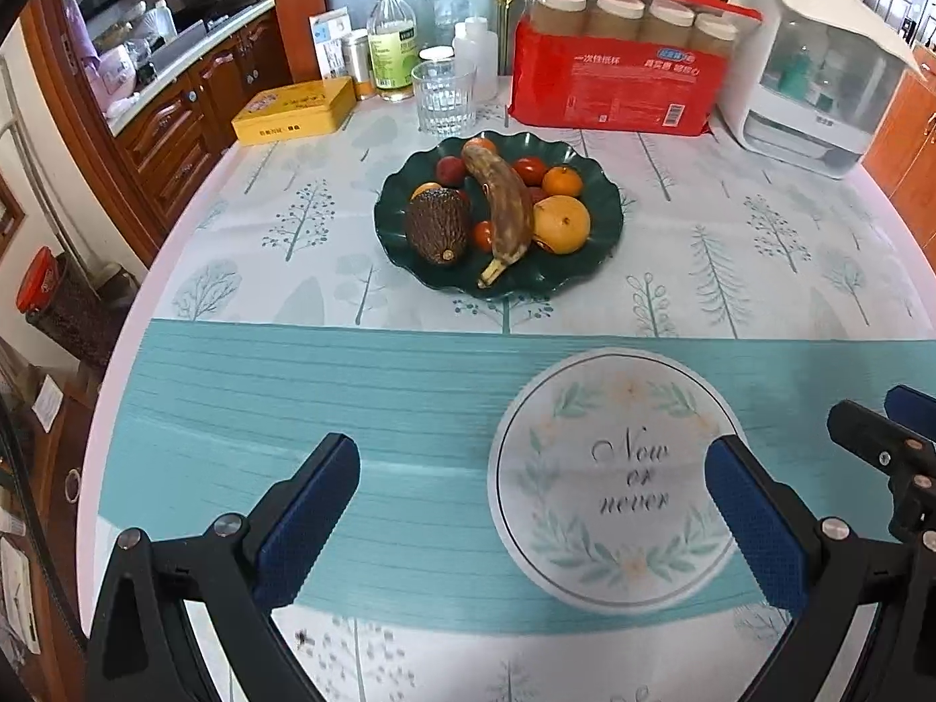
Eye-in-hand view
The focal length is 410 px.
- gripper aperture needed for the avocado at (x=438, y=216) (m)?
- About 0.055 m.
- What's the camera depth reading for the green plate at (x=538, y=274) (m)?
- About 0.360 m.
